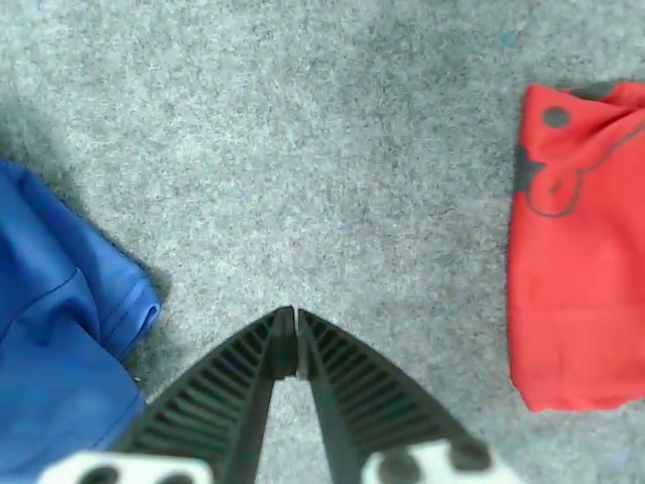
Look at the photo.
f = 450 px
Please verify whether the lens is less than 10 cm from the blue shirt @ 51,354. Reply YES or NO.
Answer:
NO
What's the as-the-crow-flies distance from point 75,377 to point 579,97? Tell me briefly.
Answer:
approx 25.8 cm
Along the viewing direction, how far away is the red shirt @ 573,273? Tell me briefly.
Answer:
21.1 cm.
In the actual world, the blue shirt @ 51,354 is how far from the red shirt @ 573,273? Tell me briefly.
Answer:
23.6 cm or so.
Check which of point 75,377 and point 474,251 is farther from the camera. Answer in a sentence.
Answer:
Point 474,251 is further.
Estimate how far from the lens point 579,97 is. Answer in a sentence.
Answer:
I'd say 21.2 cm.
